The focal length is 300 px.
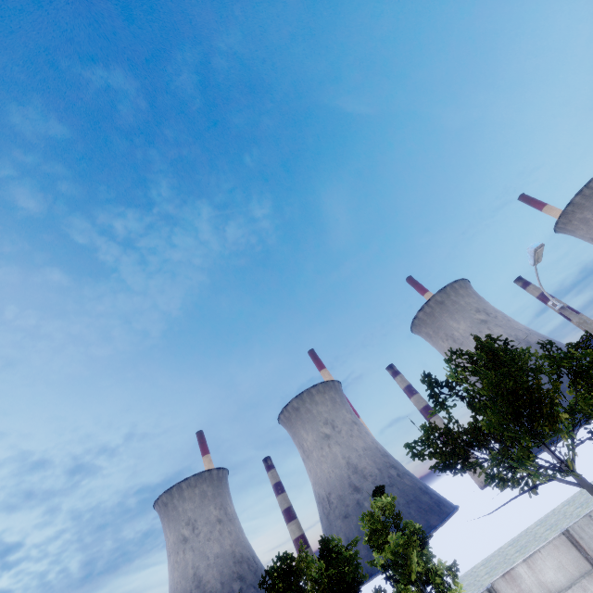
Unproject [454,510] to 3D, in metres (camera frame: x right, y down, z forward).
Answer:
(37.00, 50.23, 69.44)

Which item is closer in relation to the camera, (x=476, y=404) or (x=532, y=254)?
(x=532, y=254)

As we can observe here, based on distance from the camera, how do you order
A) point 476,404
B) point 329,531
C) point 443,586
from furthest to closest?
point 329,531
point 476,404
point 443,586

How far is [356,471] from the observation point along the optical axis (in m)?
76.5

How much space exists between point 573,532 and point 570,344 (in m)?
8.40

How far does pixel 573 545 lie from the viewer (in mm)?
9062

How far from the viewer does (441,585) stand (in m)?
13.2

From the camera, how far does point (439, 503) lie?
7081 centimetres

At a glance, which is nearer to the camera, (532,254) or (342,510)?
(532,254)

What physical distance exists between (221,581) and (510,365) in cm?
9904

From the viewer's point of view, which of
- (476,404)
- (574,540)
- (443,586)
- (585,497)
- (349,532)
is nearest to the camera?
(574,540)

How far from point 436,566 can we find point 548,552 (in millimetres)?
7984

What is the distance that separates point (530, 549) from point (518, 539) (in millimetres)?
4675

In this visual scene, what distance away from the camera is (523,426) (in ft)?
36.5

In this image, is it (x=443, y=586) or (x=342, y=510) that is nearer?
(x=443, y=586)

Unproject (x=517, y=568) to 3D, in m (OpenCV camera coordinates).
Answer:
(6.90, 8.49, 9.26)

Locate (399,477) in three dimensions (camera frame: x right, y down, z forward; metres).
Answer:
(26.35, 46.20, 75.62)

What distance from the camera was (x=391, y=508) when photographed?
49.3 feet

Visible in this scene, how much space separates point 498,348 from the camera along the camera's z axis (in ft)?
46.1

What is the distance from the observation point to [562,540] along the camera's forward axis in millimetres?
9188

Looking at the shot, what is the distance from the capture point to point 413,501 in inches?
2729

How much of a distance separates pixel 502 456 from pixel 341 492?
7328cm

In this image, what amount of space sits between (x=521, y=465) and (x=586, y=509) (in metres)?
18.7
